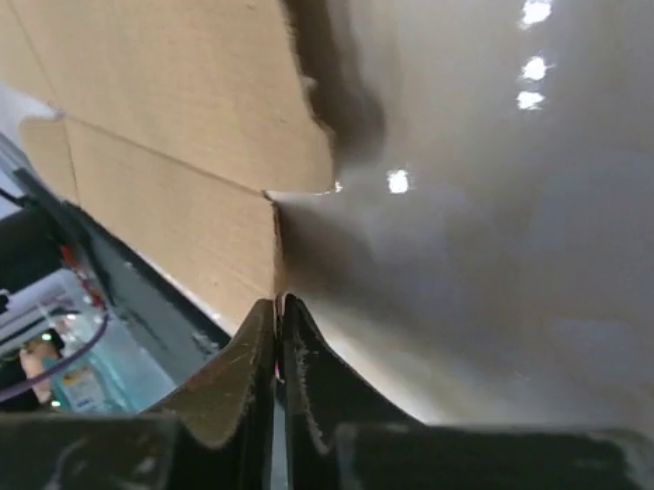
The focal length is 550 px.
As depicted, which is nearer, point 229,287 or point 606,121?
point 606,121

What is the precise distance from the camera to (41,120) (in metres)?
0.31

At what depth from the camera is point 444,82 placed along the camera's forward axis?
7.8cm

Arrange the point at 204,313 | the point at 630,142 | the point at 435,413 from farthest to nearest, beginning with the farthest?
the point at 204,313, the point at 435,413, the point at 630,142

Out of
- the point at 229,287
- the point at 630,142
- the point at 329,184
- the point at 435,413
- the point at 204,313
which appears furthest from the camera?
the point at 204,313

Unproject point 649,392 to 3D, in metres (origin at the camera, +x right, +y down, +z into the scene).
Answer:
(0.045, 0.021, 0.080)

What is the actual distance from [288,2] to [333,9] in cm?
1.1

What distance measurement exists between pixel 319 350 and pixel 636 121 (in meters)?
0.07

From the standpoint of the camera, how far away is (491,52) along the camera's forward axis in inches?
2.75

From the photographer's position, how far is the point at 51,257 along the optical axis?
45.1 centimetres

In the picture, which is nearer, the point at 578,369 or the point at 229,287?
the point at 578,369

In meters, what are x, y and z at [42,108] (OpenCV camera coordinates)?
(-0.164, -0.078, 0.304)

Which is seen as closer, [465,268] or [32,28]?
[465,268]

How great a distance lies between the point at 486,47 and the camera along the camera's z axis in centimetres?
7.0

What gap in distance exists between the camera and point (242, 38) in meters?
0.11

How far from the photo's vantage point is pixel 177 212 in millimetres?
190

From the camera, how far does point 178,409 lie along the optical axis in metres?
0.08

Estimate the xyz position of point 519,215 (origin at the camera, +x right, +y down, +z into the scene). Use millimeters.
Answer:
(28, -4, 80)

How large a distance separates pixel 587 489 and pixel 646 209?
0.04 m

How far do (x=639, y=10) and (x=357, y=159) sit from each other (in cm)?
5.5

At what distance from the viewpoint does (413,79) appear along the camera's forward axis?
82 millimetres

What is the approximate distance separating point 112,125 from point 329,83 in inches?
5.46

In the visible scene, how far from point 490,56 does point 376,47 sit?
0.02 meters
